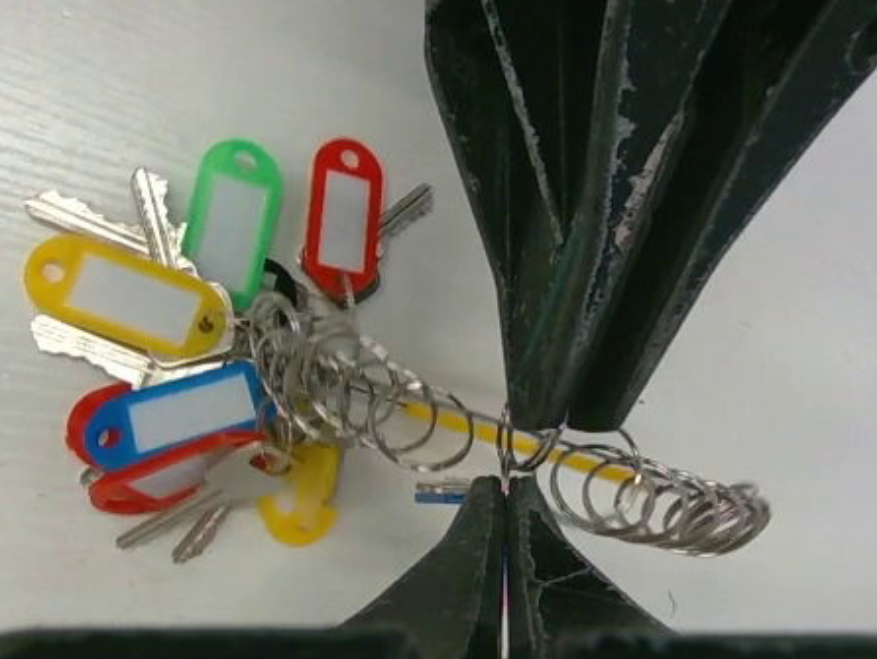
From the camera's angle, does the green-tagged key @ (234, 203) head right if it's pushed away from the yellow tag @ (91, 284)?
Yes

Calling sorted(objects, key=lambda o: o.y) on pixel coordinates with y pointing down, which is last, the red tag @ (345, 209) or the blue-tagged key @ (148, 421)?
The blue-tagged key

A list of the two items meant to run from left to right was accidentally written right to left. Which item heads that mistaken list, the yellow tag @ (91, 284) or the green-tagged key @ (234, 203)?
The green-tagged key

